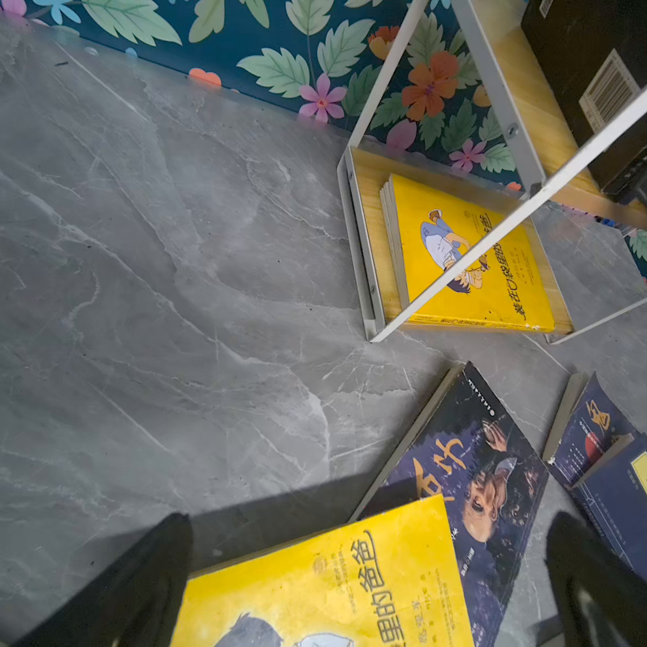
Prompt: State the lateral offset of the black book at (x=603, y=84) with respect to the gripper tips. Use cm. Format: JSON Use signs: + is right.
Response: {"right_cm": 13.2}

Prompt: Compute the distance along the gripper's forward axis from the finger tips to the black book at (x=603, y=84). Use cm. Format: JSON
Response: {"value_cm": 17.3}

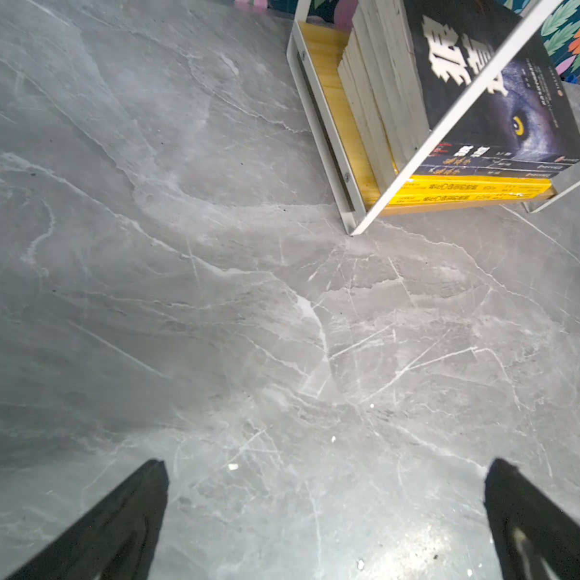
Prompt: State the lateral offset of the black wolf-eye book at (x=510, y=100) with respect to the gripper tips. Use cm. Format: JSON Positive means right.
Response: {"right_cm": 15.9}

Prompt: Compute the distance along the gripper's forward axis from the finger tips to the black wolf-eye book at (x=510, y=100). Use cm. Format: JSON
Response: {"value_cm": 25.2}

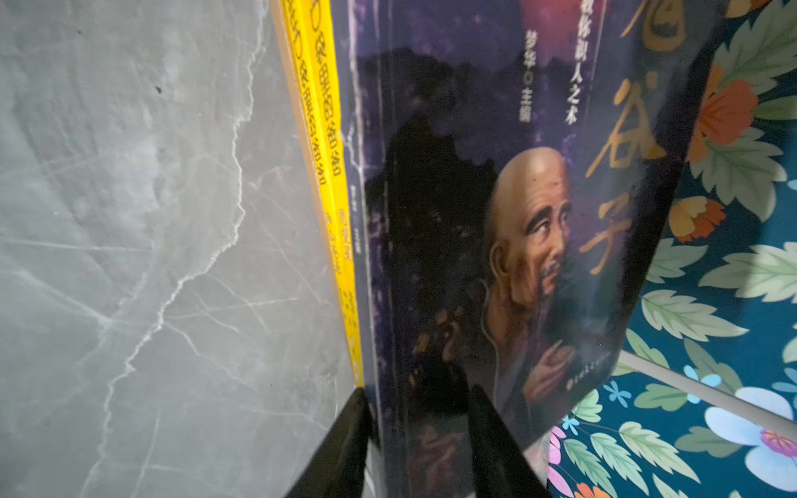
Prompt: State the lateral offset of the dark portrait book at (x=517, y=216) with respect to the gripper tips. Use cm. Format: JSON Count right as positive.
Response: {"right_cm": 3.3}

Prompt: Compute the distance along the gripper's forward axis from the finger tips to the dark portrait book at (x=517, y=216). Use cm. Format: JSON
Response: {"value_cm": 2.1}

